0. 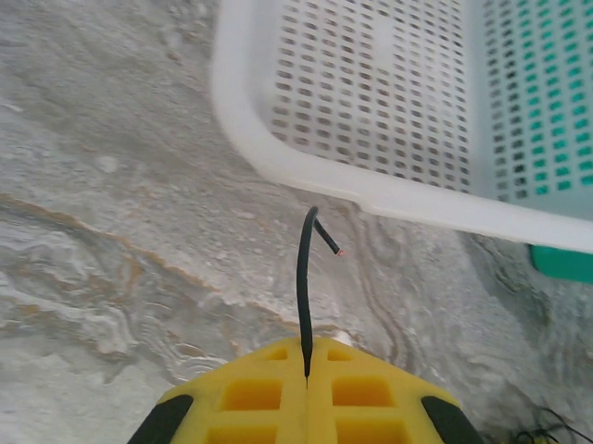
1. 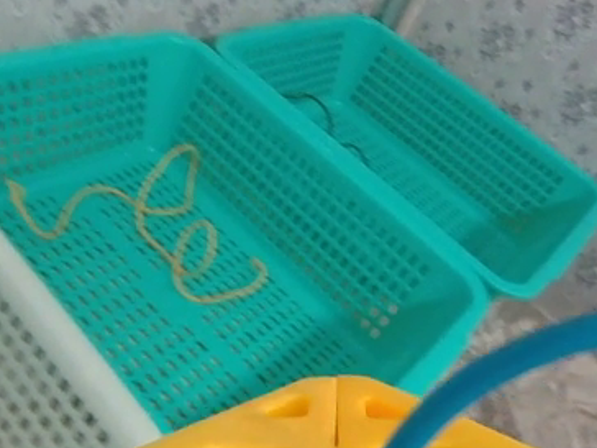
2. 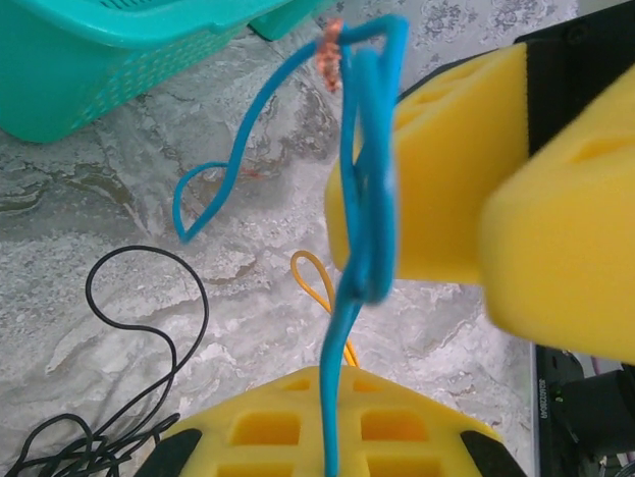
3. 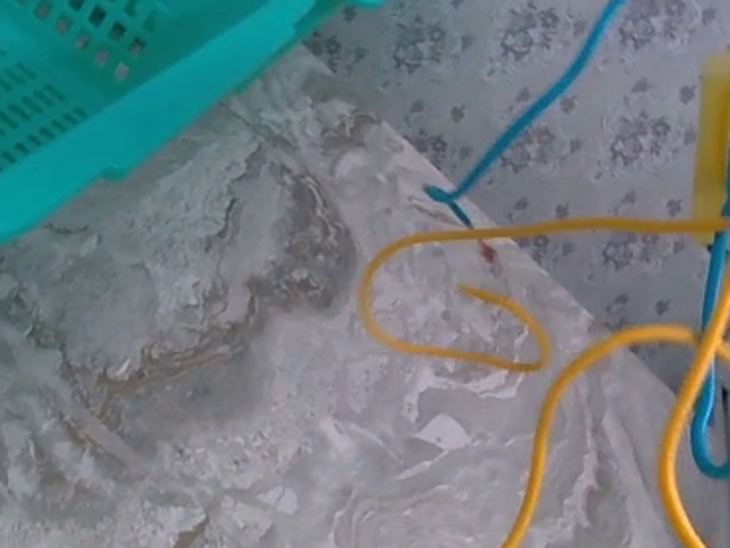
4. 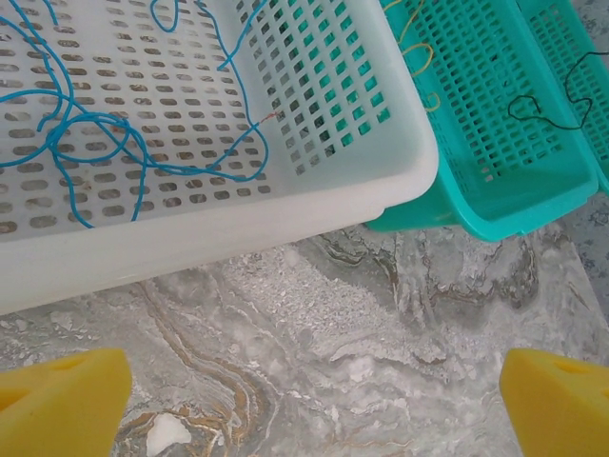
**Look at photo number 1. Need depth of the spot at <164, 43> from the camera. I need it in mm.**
Roughly 536 millimetres.

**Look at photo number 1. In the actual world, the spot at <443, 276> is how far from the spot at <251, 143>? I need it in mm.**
The distance is about 191 millimetres.

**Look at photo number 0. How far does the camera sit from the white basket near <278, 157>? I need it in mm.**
Close to 127 millimetres.

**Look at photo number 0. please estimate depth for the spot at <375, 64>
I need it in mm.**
285 millimetres or so.

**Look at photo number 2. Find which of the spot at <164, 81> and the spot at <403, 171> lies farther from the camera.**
The spot at <164, 81> is farther.

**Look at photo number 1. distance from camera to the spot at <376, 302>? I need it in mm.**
About 501 millimetres from the camera.

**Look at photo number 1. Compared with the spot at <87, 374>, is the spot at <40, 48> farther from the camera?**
Yes

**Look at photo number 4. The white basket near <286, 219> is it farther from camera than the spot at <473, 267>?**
No

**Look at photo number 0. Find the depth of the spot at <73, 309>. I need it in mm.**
Approximately 183 millimetres.

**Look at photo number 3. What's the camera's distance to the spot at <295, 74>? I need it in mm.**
It's about 522 millimetres away.

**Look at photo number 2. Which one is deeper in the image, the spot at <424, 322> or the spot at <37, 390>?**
It's the spot at <424, 322>.

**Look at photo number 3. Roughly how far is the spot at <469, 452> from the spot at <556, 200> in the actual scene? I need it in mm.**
Close to 308 millimetres.

